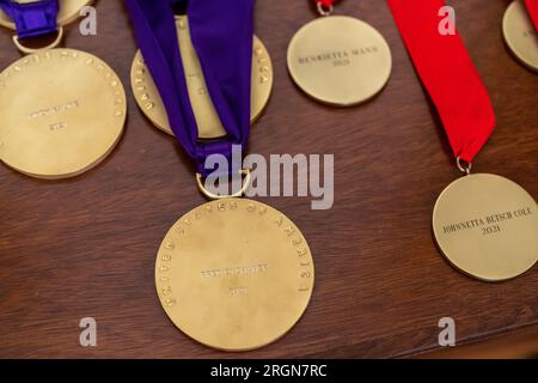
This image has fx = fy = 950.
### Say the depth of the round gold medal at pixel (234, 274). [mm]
441

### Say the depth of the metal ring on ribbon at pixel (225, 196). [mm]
465

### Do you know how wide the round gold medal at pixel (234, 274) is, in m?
0.074

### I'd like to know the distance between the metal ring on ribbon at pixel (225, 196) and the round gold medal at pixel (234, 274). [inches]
1.7

